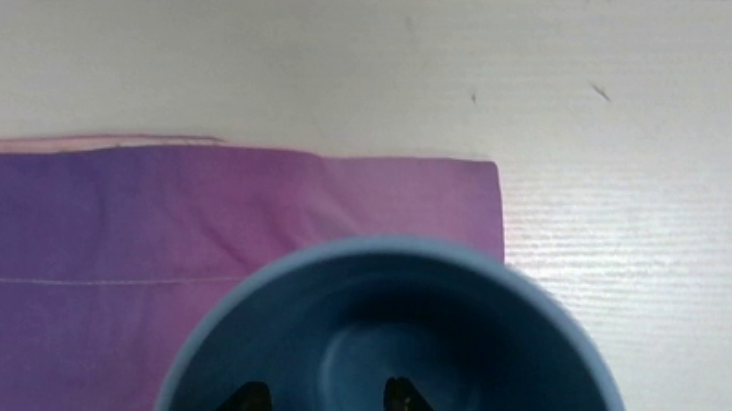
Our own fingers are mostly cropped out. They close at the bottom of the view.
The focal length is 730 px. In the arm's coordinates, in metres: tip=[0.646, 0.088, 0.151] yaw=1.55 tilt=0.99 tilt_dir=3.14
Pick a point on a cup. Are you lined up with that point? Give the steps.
Cup: at (342, 316)
Spot straight below the gripper: (343, 388)
Offset right in the picture ~ 0.001 m
Offset up in the picture ~ 0.021 m
Picture right, in the arm's axes = (cos(yaw), sin(yaw)) = (cos(1.55), sin(1.55)) = (0.021, 1.000)
Picture up, in the arm's axes = (-sin(yaw), cos(yaw)) = (-1.000, 0.021)
Move = offset right * picture right + offset up * picture up = 0.001 * (0.021, 1.000) + 0.021 * (-1.000, 0.021) = (-0.021, 0.001) m
Goal = tip + move = (0.646, 0.088) + (-0.021, 0.001) = (0.625, 0.089) m
Distance to move = sqrt((-0.021)**2 + 0.001**2) = 0.021 m
Lined up (within 0.02 m)? 0.021 >= 0.02, so no
